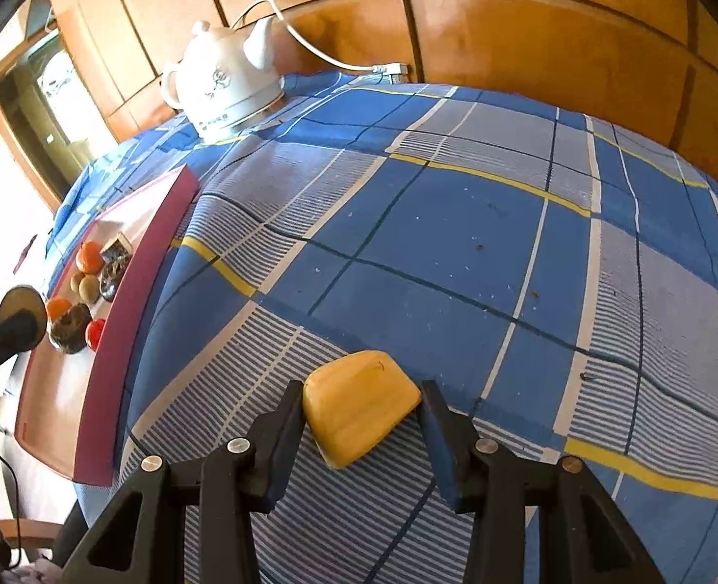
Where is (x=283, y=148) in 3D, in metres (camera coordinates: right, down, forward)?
(-0.076, -0.146, 0.275)

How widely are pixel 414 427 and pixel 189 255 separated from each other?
0.558 feet

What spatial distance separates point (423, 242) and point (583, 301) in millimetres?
99

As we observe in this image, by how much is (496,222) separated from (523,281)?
48mm

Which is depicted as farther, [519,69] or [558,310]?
[519,69]

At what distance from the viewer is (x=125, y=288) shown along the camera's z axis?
0.548 feet

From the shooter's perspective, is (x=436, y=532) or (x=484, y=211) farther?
(x=484, y=211)

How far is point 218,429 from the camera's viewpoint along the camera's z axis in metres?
0.125

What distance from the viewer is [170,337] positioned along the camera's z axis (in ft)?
0.478

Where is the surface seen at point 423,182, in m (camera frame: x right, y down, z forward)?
(0.046, -0.080, 0.207)

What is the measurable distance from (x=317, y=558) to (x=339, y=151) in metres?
0.288

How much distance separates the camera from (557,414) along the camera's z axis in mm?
103

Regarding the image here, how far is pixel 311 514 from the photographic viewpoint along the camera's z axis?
0.324ft

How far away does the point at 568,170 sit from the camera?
19.0 centimetres

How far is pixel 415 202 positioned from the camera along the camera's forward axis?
0.641 feet

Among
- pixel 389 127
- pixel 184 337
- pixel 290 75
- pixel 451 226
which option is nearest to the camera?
pixel 184 337

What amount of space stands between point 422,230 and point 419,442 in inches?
4.77

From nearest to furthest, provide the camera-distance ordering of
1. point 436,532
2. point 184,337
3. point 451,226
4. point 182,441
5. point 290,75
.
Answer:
1. point 436,532
2. point 182,441
3. point 184,337
4. point 451,226
5. point 290,75

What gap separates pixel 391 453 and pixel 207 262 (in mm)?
157

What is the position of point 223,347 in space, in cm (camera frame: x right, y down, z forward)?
(-7.6, 3.1, 15.5)

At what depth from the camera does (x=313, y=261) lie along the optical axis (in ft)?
0.594

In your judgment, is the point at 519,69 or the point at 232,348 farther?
the point at 519,69

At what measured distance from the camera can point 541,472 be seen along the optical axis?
0.064 meters
